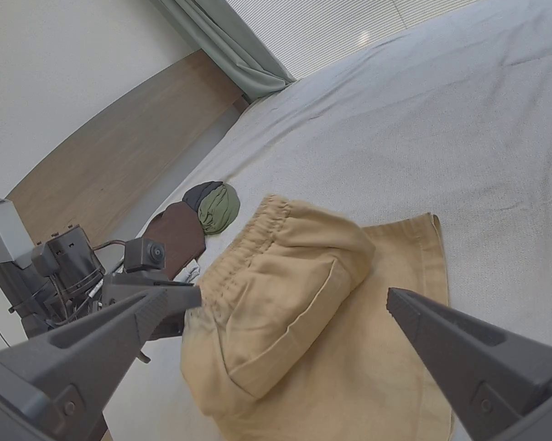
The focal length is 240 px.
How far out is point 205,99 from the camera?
1.148 meters

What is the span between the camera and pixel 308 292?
0.589ft

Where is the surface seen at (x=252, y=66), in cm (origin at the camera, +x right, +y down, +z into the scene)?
(-12.8, -82.3, 110.1)

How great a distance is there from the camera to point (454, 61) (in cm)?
36.1

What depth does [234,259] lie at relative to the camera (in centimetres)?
19.9

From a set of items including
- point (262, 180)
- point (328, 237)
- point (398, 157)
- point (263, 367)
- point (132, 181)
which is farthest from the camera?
point (132, 181)

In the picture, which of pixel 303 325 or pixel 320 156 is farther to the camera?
pixel 320 156

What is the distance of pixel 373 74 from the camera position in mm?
575

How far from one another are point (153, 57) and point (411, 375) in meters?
1.477

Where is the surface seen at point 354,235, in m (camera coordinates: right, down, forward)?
(0.066, 0.014, 0.197)

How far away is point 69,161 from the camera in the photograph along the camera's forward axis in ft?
2.368

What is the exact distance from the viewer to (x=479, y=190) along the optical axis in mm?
204

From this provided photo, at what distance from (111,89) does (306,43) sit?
101.6cm

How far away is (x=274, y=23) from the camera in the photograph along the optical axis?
3.197ft

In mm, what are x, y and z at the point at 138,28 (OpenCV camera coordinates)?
(-759, -996, 894)

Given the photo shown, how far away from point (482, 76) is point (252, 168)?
0.568 meters

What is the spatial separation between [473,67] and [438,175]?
0.992 ft

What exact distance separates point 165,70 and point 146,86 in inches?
6.07

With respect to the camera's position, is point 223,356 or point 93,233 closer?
point 223,356

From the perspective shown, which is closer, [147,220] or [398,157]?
[398,157]

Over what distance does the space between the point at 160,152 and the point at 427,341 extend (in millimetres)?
1135

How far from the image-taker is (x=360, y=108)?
0.485 metres

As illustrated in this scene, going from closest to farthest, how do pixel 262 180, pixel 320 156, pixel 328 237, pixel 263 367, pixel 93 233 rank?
pixel 263 367
pixel 328 237
pixel 320 156
pixel 262 180
pixel 93 233
